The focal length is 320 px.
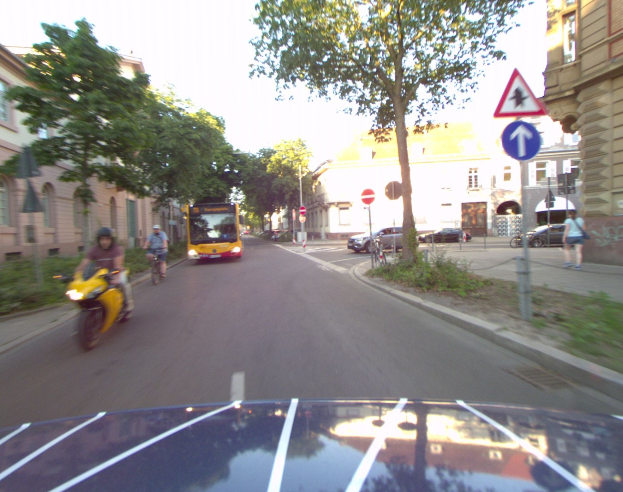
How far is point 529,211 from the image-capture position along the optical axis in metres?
33.4

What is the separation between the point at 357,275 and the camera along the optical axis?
11.0 m

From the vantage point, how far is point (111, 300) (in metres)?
4.68

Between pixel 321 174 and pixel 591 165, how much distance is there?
32.4m

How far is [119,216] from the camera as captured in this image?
2471 centimetres

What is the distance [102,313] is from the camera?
14.5 ft

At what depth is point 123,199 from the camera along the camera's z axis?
25.5 meters

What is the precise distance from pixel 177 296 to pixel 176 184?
13848 millimetres

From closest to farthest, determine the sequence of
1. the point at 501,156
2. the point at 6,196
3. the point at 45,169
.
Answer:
the point at 501,156 < the point at 45,169 < the point at 6,196

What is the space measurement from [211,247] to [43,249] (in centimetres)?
913

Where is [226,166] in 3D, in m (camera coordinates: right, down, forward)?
(-9.28, -8.56, 33.97)

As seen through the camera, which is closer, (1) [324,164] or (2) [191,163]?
(2) [191,163]

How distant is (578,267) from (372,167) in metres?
28.9

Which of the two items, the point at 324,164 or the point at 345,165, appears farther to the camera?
the point at 324,164

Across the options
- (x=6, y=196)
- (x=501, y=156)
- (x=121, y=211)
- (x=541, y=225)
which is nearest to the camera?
(x=501, y=156)

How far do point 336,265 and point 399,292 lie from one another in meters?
6.47

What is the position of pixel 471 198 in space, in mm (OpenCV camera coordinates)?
(16492, -4963, 34275)

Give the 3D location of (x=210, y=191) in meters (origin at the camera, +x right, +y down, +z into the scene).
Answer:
(-11.30, -6.05, 34.85)

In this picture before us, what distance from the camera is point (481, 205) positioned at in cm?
3444

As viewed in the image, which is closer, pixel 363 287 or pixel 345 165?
pixel 363 287

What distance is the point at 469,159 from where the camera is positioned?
3405 cm

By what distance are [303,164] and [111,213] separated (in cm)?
1991

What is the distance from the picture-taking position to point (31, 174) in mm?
6386
